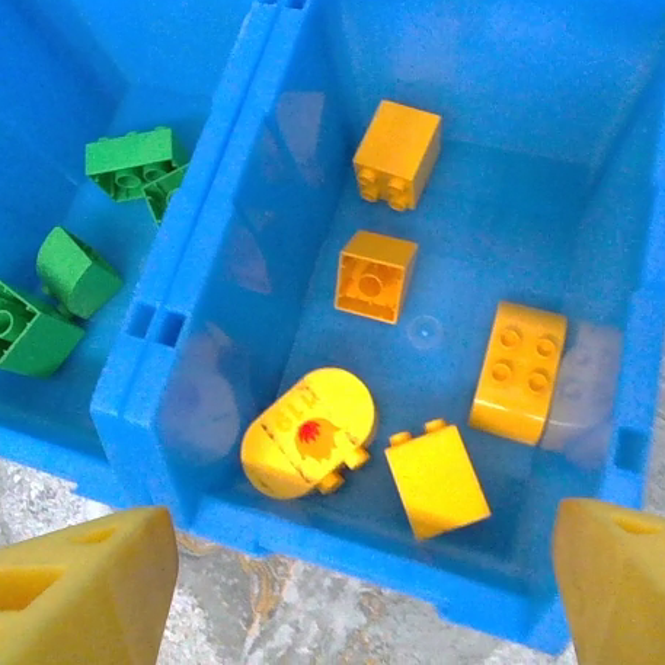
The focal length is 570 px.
### If the image is revealed gradually from the bottom up, which of the yellow lego near x=396, y=154 or the orange lego near x=510, y=409 appears first? Return JSON.
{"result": "the orange lego"}

### Suppose something hits the orange lego near x=510, y=409 on the side next to the yellow lego near x=396, y=154. Does the orange lego near x=510, y=409 move left or right in the image? Return JSON.
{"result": "right"}

### Asked to hand over the right-hand one of the two as seen in the picture, which would you give, the yellow lego near x=396, y=154 or the orange lego near x=510, y=409? Return JSON.
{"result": "the orange lego"}

